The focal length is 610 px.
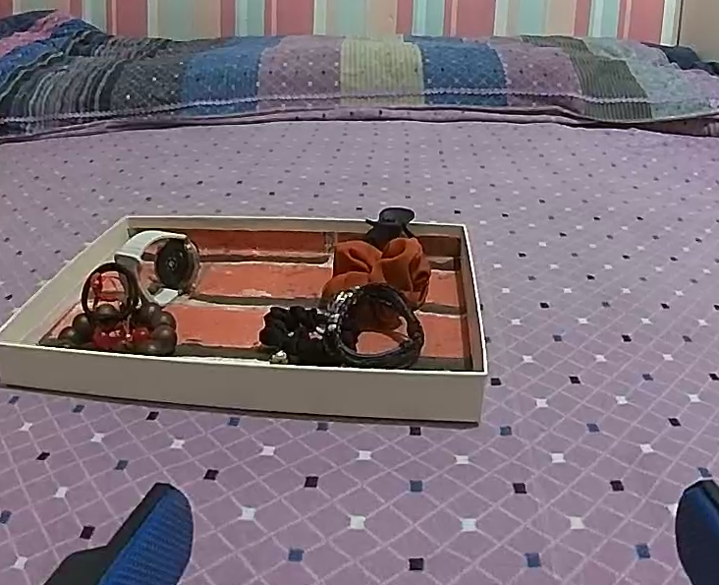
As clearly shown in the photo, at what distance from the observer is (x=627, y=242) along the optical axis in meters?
0.584

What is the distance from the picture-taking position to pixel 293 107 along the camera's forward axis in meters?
1.148

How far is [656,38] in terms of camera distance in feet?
5.291

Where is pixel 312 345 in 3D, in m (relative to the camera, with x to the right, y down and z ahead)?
(-0.030, 0.034, 0.393)

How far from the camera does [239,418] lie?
35.0 cm

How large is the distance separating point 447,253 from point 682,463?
306mm

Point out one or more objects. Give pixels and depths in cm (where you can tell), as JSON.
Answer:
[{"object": "dark wooden bead bracelet", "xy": [125, 330]}, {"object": "shallow white tray", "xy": [233, 399], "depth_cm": 35.2}, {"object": "white-strapped watch", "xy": [164, 266], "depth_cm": 48.7}, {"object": "orange scrunchie", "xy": [385, 266], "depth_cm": 43.5}]

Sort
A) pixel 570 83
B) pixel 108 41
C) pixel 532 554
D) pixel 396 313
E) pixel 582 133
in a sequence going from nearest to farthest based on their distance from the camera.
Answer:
pixel 532 554 < pixel 396 313 < pixel 582 133 < pixel 570 83 < pixel 108 41

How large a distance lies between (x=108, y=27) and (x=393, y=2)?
91.4 cm

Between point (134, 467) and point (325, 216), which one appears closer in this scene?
point (134, 467)

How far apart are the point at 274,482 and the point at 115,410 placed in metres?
0.124

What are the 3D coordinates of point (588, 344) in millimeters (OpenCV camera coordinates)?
(164, 37, 414)

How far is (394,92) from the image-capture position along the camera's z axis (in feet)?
3.760

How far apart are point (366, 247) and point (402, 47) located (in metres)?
0.856

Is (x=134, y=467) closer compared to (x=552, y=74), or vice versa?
(x=134, y=467)

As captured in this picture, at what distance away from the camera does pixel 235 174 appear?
0.799 m

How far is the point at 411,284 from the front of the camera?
0.441 m

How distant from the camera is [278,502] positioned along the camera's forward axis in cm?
28.4
